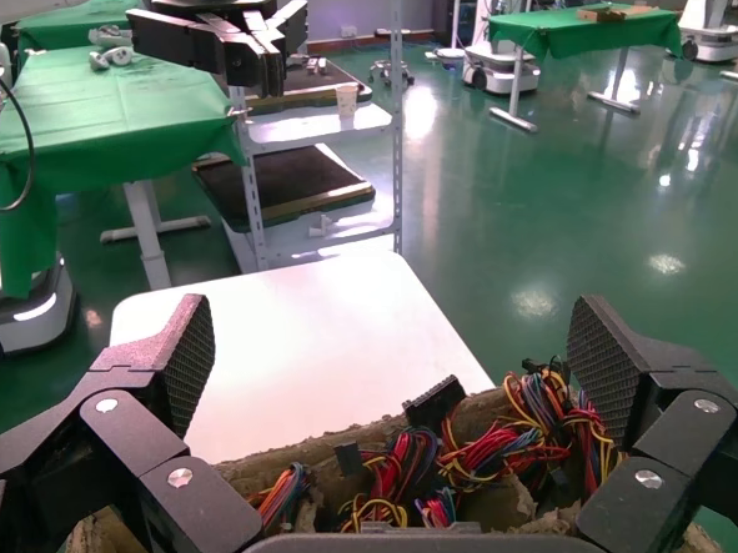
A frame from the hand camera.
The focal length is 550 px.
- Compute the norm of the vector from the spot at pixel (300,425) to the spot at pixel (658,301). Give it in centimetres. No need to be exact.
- Roughly 151 cm.
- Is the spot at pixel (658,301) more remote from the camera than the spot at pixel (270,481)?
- Yep.
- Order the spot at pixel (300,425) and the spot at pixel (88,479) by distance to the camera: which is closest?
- The spot at pixel (88,479).
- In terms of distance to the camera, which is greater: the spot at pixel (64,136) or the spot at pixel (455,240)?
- The spot at pixel (455,240).
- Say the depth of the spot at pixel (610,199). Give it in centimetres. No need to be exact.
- Roughly 239 cm.
